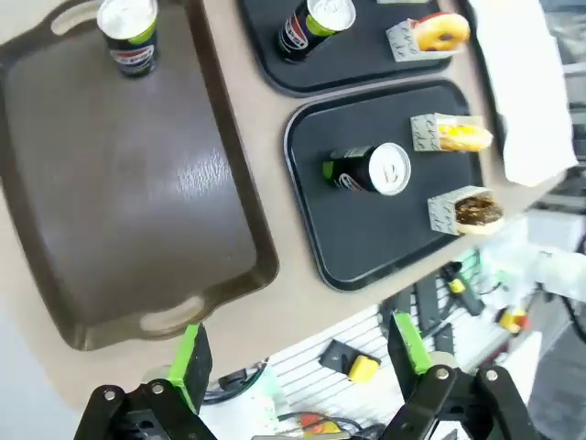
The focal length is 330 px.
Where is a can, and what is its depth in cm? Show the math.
Pixel: (379, 169)
Edges: (366, 147), (366, 191)
Apparent span = 191 - 147 = 44 px
Physical span ≈ 4.5 cm
Distance = focal length * physical span / apparent span = 330 * 4.5 / 44 = 33.8 cm
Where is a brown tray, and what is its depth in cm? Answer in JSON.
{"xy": [131, 192], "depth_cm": 33.7}
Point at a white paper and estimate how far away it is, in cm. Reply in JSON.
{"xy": [522, 54], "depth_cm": 46.1}
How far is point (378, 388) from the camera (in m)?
0.740
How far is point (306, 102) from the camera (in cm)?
39.3
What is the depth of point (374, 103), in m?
0.426
